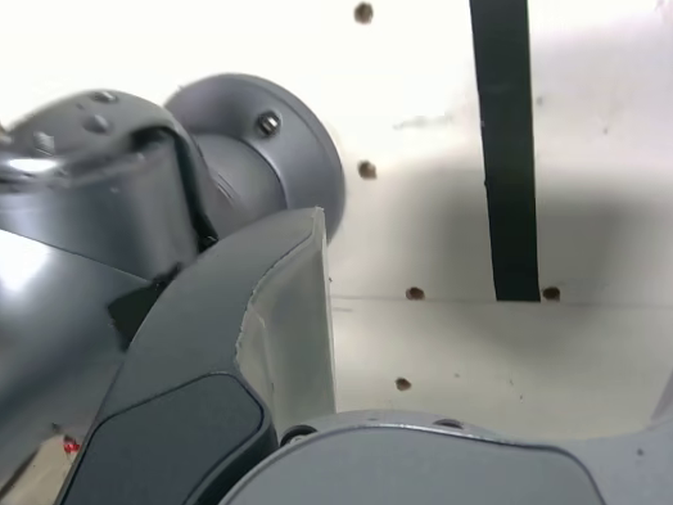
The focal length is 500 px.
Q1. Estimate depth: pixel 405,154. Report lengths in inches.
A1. It's about 8.9 inches away.

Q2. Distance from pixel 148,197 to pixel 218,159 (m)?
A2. 0.067 metres or so.

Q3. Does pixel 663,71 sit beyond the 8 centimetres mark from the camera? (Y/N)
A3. Y

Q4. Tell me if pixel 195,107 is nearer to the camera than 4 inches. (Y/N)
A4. N

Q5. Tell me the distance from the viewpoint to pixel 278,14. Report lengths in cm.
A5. About 21.2 centimetres from the camera.

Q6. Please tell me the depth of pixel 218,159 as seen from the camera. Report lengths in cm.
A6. Looks like 20.7 centimetres.

